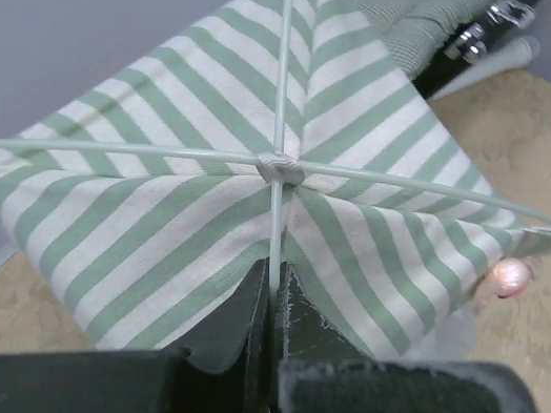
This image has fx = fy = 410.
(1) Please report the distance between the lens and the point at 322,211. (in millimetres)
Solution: Looks like 155 mm.
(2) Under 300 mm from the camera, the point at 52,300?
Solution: No.
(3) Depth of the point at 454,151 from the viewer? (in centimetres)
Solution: About 19.6 cm from the camera.
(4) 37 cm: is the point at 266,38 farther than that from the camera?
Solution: No.
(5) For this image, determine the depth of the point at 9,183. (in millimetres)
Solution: I'd estimate 162 mm.
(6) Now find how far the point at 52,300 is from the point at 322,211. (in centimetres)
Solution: My estimate is 46.1 cm.
